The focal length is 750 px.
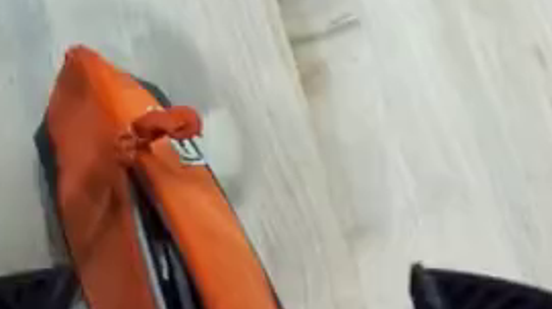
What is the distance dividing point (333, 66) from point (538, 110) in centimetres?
12.5

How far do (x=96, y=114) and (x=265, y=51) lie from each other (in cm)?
14.1

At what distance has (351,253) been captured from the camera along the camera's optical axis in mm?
416

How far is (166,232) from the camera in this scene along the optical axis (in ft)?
1.065

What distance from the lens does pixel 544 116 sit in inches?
17.84

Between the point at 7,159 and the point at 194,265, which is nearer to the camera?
the point at 194,265

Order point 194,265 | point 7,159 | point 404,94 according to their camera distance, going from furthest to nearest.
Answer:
point 404,94 → point 7,159 → point 194,265

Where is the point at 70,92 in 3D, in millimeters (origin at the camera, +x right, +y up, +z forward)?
(-100, 30, 359)

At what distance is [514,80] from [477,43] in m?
0.031

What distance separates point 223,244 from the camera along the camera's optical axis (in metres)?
0.326

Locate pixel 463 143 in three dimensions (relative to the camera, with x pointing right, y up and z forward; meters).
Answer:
(0.109, 0.006, 0.443)

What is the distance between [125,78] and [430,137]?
0.186 meters

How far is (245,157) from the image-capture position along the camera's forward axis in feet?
1.405

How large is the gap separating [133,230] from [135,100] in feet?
0.197

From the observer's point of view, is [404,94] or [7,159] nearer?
[7,159]

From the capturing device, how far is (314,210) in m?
0.422

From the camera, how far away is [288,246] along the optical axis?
41.4 cm

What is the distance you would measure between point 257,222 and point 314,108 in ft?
0.252

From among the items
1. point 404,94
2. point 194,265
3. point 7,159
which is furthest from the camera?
point 404,94

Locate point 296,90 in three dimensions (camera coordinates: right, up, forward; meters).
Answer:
(0.011, 0.037, 0.444)

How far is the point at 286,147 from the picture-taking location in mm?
432

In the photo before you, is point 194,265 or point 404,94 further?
point 404,94

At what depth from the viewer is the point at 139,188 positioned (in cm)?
32.8
